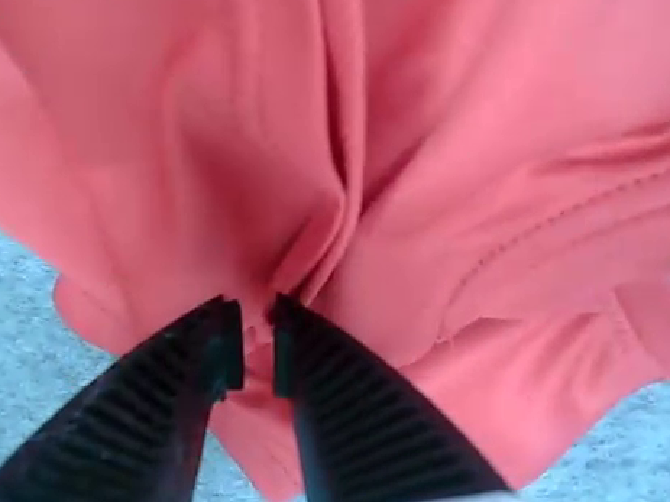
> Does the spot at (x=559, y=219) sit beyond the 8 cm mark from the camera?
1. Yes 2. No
1
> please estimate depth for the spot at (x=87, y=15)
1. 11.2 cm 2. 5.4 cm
1
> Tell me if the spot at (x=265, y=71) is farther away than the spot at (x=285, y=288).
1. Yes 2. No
2
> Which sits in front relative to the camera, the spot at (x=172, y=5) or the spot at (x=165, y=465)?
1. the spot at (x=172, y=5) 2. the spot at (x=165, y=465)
2
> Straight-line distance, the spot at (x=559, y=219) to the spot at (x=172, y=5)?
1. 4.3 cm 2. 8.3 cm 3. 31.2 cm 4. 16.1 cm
2
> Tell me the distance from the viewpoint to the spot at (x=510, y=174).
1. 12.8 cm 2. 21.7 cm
1
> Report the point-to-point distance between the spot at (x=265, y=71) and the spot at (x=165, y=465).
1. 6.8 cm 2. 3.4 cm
1
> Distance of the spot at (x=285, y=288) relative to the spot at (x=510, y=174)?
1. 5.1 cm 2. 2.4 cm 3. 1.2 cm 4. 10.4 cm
1
